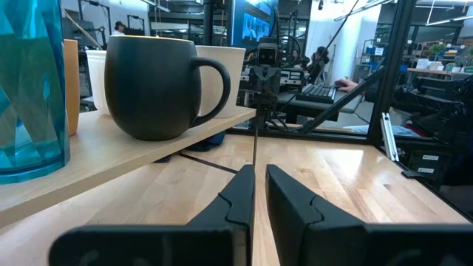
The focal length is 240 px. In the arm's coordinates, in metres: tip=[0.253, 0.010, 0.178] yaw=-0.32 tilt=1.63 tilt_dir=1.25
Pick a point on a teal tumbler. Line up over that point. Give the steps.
Teal tumbler: at (35, 154)
Spot straight below the gripper: below the picture
Offset right in the picture: about -0.164 m
Offset up in the picture: about 0.069 m
Picture right, in the arm's axes = (cos(yaw), sin(yaw)) = (cos(-0.32), sin(-0.32)) = (0.949, -0.315)
Picture up, in the arm's axes = (-sin(yaw), cos(yaw)) = (0.315, 0.949)
Move = offset right * picture right + offset up * picture up = -0.164 * (0.949, -0.315) + 0.069 * (0.315, 0.949) = (-0.134, 0.117) m
Goal = tip + move = (0.253, 0.010) + (-0.134, 0.117) = (0.119, 0.127) m
Length of the move = sqrt((-0.134)^2 + 0.117^2) = 0.178 m
Lined up before moving (within 0.02 m)? 0.178 >= 0.02, so no
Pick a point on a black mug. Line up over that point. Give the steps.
Black mug: at (153, 63)
Spot straight below the gripper: below the picture
Offset right in the picture: about -0.092 m
Offset up in the picture: about 0.134 m
Picture right, in the arm's axes = (cos(yaw), sin(yaw)) = (cos(-0.32), sin(-0.32)) = (0.949, -0.315)
Picture up, in the arm's axes = (-sin(yaw), cos(yaw)) = (0.315, 0.949)
Move = offset right * picture right + offset up * picture up = -0.092 * (0.949, -0.315) + 0.134 * (0.315, 0.949) = (-0.045, 0.156) m
Goal = tip + move = (0.253, 0.010) + (-0.045, 0.156) = (0.208, 0.166) m
Length of the move = sqrt((-0.045)^2 + 0.156^2) = 0.162 m
Lined up before moving (within 0.02 m)? 0.162 >= 0.02, so no
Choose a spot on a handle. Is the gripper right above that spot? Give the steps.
Handle: at (201, 61)
Spot straight below the gripper: below the picture
Offset right in the picture: about -0.052 m
Offset up in the picture: about 0.165 m
Picture right, in the arm's axes = (cos(yaw), sin(yaw)) = (cos(-0.32), sin(-0.32)) = (0.949, -0.315)
Picture up, in the arm's axes = (-sin(yaw), cos(yaw)) = (0.315, 0.949)
Move = offset right * picture right + offset up * picture up = -0.052 * (0.949, -0.315) + 0.165 * (0.315, 0.949) = (0.003, 0.173) m
Goal = tip + move = (0.253, 0.010) + (0.003, 0.173) = (0.256, 0.183) m
Length of the move = sqrt(0.003^2 + 0.173^2) = 0.173 m
Lined up (within 0.02 m)? 0.173 >= 0.02, so no
